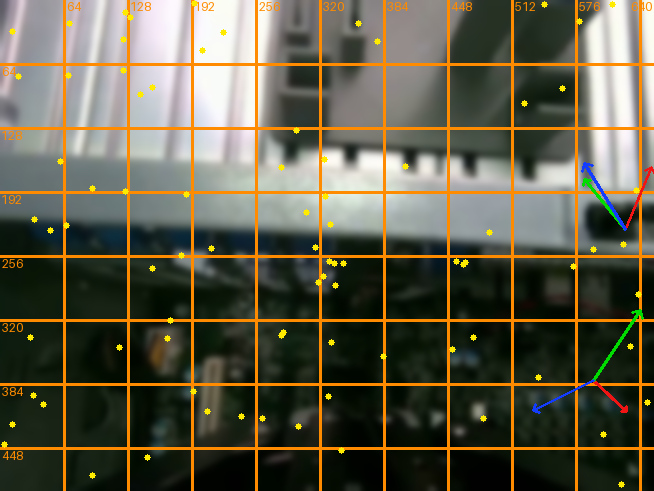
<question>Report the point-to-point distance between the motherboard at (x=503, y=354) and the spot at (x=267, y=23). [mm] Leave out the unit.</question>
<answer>270</answer>
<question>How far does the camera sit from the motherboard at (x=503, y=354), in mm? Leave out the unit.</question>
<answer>240</answer>
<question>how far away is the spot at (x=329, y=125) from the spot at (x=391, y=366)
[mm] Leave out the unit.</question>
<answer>159</answer>
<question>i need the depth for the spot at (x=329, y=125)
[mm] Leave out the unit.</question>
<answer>281</answer>
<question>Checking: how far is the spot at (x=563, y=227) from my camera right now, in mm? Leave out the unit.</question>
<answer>100</answer>
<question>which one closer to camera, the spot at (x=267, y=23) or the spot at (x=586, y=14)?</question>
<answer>spot at (x=586, y=14)</answer>
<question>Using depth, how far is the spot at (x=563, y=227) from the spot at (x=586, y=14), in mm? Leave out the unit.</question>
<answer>233</answer>
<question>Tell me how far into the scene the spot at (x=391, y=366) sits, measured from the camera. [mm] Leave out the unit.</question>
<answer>239</answer>
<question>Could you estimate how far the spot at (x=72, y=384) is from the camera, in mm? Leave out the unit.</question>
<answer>171</answer>
